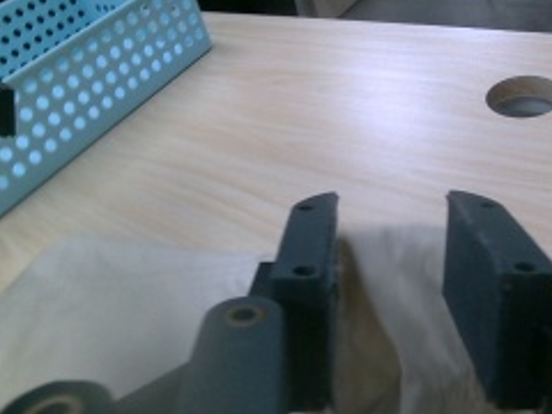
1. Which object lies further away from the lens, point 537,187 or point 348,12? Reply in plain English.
As for point 537,187 and point 348,12, the farther away is point 348,12.
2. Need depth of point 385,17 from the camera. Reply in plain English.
Seen from the camera, point 385,17 lies at a depth of 199.6 centimetres.
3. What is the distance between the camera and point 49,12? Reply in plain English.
The distance from the camera to point 49,12 is 61.0 centimetres.
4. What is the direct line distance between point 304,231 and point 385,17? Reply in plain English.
The Euclidean distance from point 304,231 to point 385,17 measures 210.5 centimetres.
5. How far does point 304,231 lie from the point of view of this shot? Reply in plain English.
Looking through the camera, point 304,231 is about 9.2 centimetres away.
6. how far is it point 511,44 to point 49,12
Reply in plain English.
Taking depth into account, point 511,44 and point 49,12 are 51.1 centimetres apart.
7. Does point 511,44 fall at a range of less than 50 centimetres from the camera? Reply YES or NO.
YES
